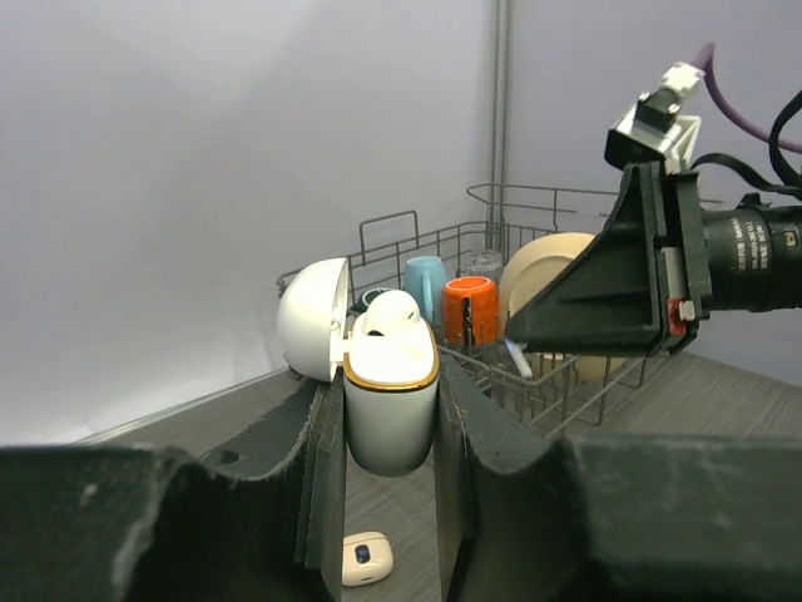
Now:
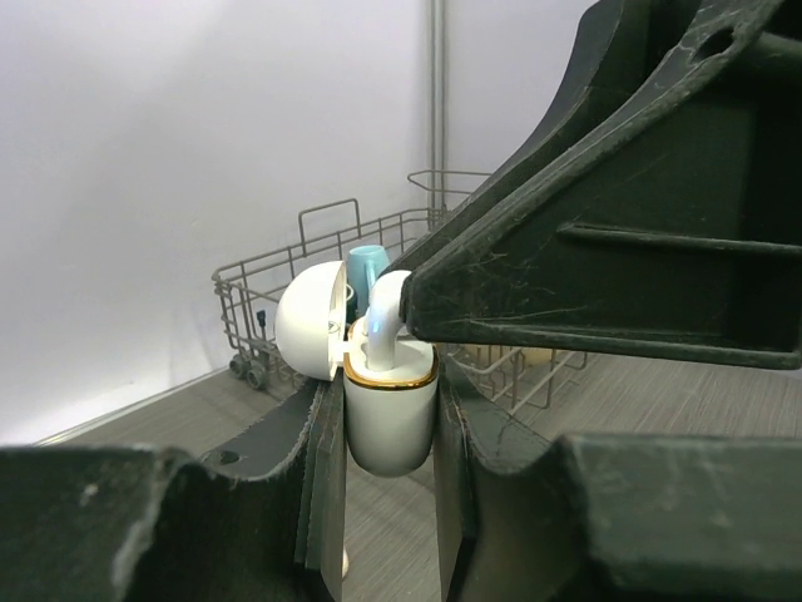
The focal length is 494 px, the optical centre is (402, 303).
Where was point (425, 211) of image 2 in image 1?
[483, 224]
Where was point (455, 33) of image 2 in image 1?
[519, 49]
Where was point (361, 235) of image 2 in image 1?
[419, 246]
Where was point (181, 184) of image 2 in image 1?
[252, 195]
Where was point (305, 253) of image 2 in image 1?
[364, 262]
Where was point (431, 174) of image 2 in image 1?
[490, 188]
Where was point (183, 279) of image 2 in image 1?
[250, 283]
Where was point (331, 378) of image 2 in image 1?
on the gripper
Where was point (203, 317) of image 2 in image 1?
[267, 320]
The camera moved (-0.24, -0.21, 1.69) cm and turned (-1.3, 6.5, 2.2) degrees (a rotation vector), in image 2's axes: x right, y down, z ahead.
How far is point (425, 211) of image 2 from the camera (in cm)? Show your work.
Match in image 1: (483, 224)
Lens distortion: small
With the camera's turn undone = (483, 224) rotated by (1.3, -6.5, -2.2) degrees = (423, 211)
Shift in x = 423 − 425 = -2 px, too small to triangulate
Estimated depth ≈ 103.5 cm
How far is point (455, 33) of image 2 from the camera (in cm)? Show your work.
Match in image 1: (519, 49)
Lens distortion: small
With the camera's turn undone = (519, 49) rotated by (1.3, -6.5, -2.2) degrees = (452, 36)
Shift in x = 452 − 455 = -3 px, too small to triangulate
Estimated depth ≈ 91.7 cm
